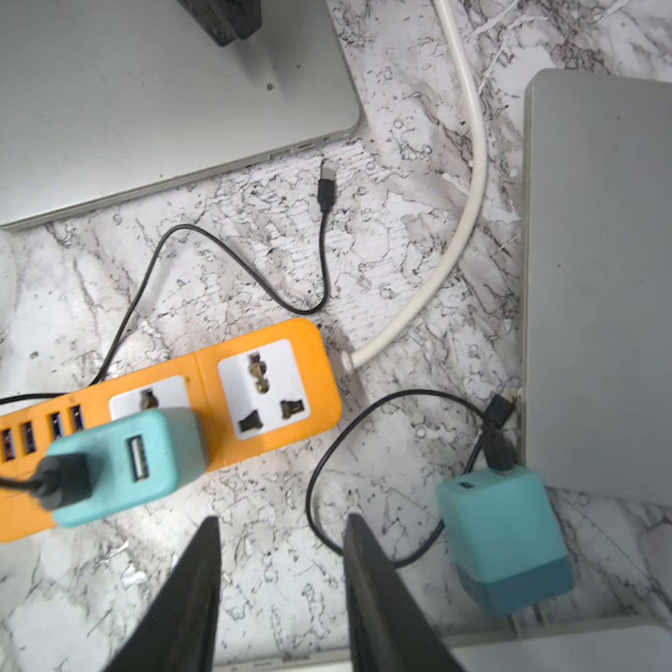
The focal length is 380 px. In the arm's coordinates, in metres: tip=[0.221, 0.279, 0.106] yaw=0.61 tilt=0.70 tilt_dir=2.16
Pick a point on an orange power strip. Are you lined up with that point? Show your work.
Orange power strip: pixel (258, 387)
Where the gripper would land if lowered straight down: (283, 482)
Gap right in the picture ≈ -0.012 m
Gap up in the picture ≈ 0.041 m
Picture right, in the arm's axes = (cos(yaw), sin(yaw)) = (cos(0.61), sin(0.61)) = (0.820, 0.573)
Picture up, in the arm's axes = (-sin(yaw), cos(yaw)) = (-0.573, 0.820)
Move = gap right × picture right + gap up × picture up = -0.012 × (0.820, 0.573) + 0.041 × (-0.573, 0.820) = (-0.033, 0.027) m
Target = tip + move = (0.221, 0.279) + (-0.033, 0.027) = (0.188, 0.306) m
Length of the move = √((-0.033)² + 0.027²) = 0.043 m
Lined up (within 0.02 m)? 0.043 ≥ 0.02, so no
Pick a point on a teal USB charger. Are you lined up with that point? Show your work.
Teal USB charger: pixel (142, 453)
Where the gripper would land if lowered straight down: (283, 482)
Gap right in the picture ≈ -0.046 m
Gap up in the picture ≈ 0.018 m
Picture right, in the arm's axes = (cos(yaw), sin(yaw)) = (cos(0.61), sin(0.61)) = (0.820, 0.573)
Picture up, in the arm's axes = (-sin(yaw), cos(yaw)) = (-0.573, 0.820)
Move = gap right × picture right + gap up × picture up = -0.046 × (0.820, 0.573) + 0.018 × (-0.573, 0.820) = (-0.048, -0.012) m
Target = tip + move = (0.221, 0.279) + (-0.048, -0.012) = (0.173, 0.267) m
Length of the move = √((-0.048)² + (-0.012)²) = 0.049 m
Lined up (within 0.02 m)? 0.049 ≥ 0.02, so no
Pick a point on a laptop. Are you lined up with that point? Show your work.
Laptop: pixel (116, 109)
Where the gripper would land if lowered straight down: (283, 482)
Gap right in the picture ≈ -0.095 m
Gap up in the picture ≈ 0.186 m
Picture right, in the arm's axes = (cos(yaw), sin(yaw)) = (cos(0.61), sin(0.61)) = (0.820, 0.573)
Picture up, in the arm's axes = (-sin(yaw), cos(yaw)) = (-0.573, 0.820)
Move = gap right × picture right + gap up × picture up = -0.095 × (0.820, 0.573) + 0.186 × (-0.573, 0.820) = (-0.184, 0.098) m
Target = tip + move = (0.221, 0.279) + (-0.184, 0.098) = (0.037, 0.377) m
Length of the move = √((-0.184)² + 0.098²) = 0.208 m
Lined up (within 0.02 m)? 0.208 ≥ 0.02, so no
